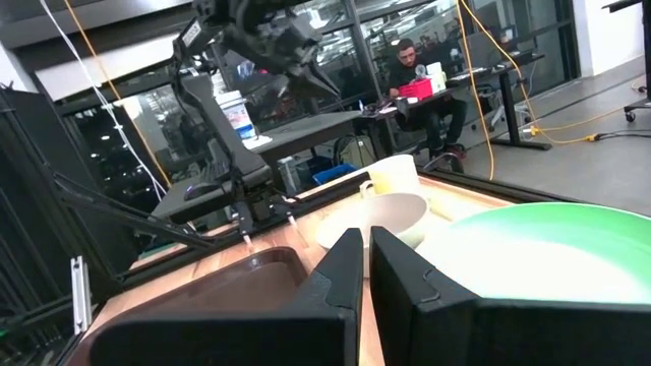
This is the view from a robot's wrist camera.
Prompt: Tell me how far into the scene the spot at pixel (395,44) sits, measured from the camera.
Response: About 3712 mm

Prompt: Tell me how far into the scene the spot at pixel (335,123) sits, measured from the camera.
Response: About 1167 mm

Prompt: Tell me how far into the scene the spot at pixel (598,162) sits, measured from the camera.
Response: About 2393 mm

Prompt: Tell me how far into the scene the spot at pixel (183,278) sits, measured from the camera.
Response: About 672 mm

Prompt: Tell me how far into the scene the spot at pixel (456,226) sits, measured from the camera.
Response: About 435 mm

